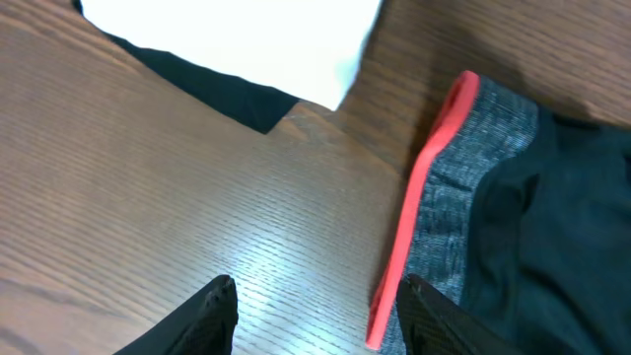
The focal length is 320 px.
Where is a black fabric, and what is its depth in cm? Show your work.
Pixel: (254, 104)
Edge pixels: (122, 48), (282, 116)
Size in the image = √((282 - 122)² + (116 - 48)²) = 174 px
Real size ≈ 13.0 cm
Distance = focal length × real size / size in the image = 320 × 13.0 / 174 = 23.9 cm
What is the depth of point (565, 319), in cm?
23.4
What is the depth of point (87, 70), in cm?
23.9
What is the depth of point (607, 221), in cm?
22.8
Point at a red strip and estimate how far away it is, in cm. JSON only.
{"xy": [463, 94], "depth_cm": 17.8}
